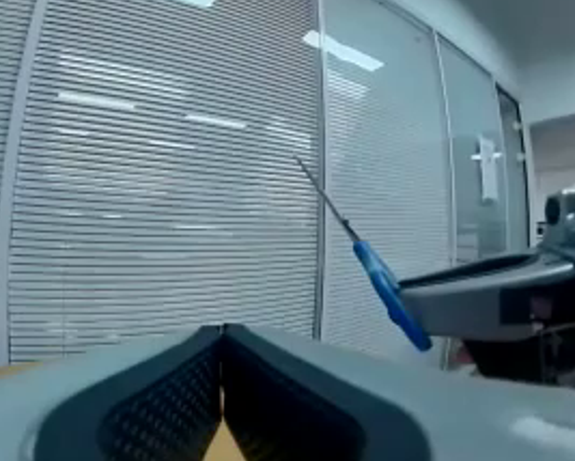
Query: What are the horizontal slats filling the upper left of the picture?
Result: Window blinds
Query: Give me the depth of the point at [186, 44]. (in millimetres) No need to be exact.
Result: 940 mm.
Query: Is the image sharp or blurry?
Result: Blurry
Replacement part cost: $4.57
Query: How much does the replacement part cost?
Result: The replacement part costs $4.57.
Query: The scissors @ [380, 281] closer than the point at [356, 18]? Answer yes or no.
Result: Yes.
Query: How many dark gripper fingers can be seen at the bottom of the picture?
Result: There are two dark gripper fingers.
